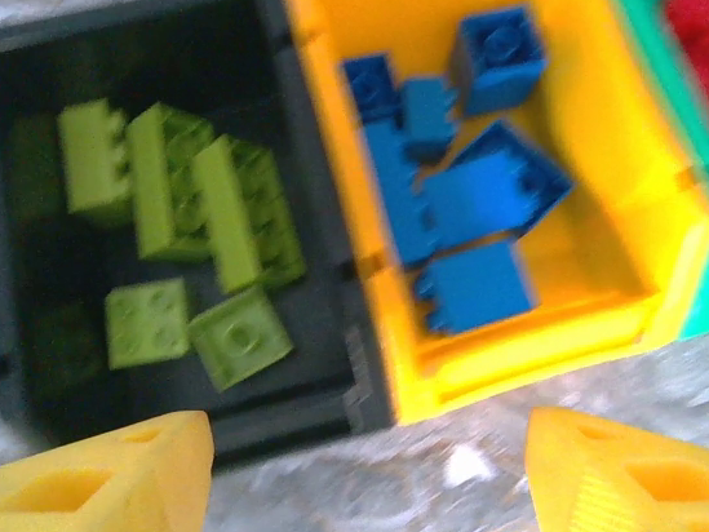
pointing at the blue lego at pixel <497, 60>: required horizontal and vertical move
Give it in centimeters.
Answer:
5.9 right / 5.0 up
The orange-yellow bin at pixel <615, 260> — how far ahead of the fingertips along the approach axis, in centimeters? Just the number.
Answer:
12.7
how much further does the gripper need to advance to be level with the blue lego at pixel <497, 60>
Give it in centimeters. Just the number.
Answer:
17.4
Tell me how much farther the gripper must advance to line up with the small blue studded plastic brick at pixel <540, 178>. Give it in centimeters. Just the number.
Answer:
15.6
Would a move to the left bring the gripper in line with the small blue studded plastic brick at pixel <540, 178>?
Answer:
Nope.
